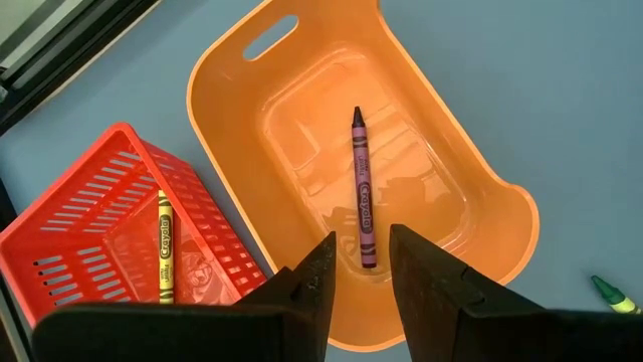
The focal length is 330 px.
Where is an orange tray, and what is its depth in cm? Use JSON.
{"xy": [271, 104], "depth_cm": 20.6}
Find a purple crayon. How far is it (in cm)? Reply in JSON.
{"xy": [360, 141], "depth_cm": 18.9}
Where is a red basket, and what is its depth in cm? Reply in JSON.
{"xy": [78, 244], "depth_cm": 21.9}
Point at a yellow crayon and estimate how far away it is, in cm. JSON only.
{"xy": [166, 242], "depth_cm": 21.9}
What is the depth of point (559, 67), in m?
0.175
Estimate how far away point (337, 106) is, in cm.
19.9
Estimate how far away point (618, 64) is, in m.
0.169
